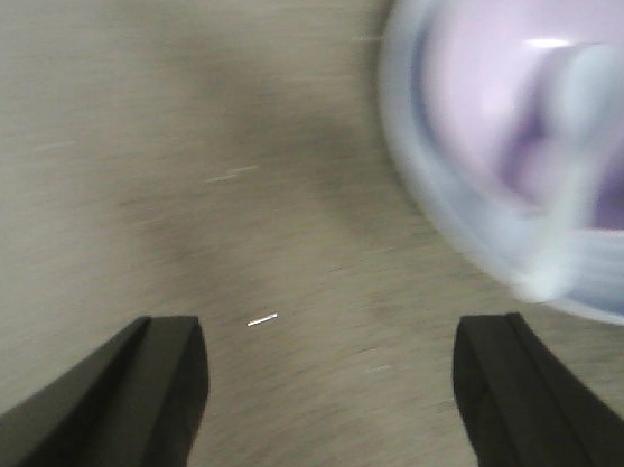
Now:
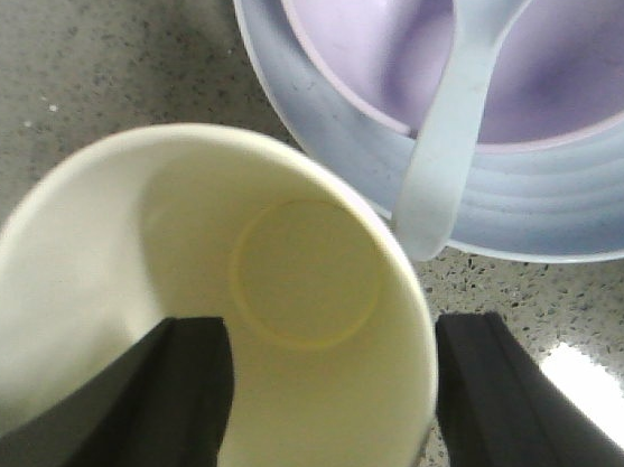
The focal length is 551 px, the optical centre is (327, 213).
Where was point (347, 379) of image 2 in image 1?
hidden
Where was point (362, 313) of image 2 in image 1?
hidden
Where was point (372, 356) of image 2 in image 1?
hidden
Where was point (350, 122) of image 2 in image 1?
[469, 206]
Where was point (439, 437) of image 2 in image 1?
hidden
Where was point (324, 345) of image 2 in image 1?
hidden
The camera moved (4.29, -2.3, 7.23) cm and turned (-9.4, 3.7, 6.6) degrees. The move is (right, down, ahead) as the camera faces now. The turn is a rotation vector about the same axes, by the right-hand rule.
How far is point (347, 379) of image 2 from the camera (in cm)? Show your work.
In image 1: hidden, so can't triangulate
Depth by eye ~ 15.3 cm
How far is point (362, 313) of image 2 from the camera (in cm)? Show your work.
In image 1: hidden, so can't triangulate
Depth by eye ~ 17.8 cm
